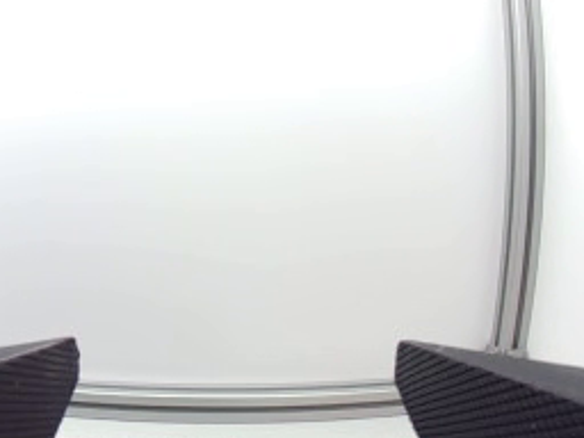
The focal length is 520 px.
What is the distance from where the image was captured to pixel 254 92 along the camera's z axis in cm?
60.9

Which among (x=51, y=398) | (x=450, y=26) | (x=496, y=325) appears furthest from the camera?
(x=496, y=325)

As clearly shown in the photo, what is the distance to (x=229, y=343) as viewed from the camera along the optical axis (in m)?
0.649

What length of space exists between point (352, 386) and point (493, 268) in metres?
0.251

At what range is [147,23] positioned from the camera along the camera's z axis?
0.581 m

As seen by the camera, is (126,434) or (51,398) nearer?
(51,398)

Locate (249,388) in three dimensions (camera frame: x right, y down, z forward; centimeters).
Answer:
(-5.1, 21.7, 63.6)

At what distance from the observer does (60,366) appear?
0.297 feet

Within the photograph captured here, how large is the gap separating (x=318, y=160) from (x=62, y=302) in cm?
37.2

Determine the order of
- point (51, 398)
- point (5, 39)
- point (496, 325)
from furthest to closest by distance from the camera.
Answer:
point (496, 325)
point (5, 39)
point (51, 398)

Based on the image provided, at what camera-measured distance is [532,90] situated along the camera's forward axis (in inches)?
23.77

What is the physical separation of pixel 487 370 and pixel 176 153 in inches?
22.48

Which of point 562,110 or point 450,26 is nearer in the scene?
point 562,110

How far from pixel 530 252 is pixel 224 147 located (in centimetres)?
41.5

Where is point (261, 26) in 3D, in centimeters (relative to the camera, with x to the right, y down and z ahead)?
(-3.4, -23.4, 59.8)

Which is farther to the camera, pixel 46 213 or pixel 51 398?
pixel 46 213

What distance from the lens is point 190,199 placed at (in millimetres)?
619

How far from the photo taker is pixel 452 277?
2.204 ft

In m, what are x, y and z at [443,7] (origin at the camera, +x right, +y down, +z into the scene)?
(0.203, -0.274, 0.621)

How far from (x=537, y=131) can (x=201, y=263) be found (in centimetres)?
45.9

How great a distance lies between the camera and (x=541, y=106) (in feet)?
1.967

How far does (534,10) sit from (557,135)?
16.6 cm

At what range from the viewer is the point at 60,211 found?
23.65 inches
